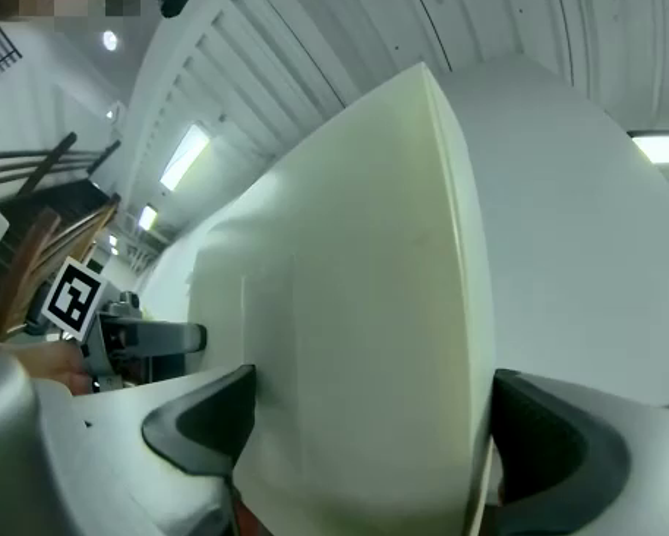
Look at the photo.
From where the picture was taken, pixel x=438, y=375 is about 0.061 meters away.
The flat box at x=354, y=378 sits 0.079 meters from the camera.
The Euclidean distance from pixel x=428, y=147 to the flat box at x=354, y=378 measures 0.096 meters.
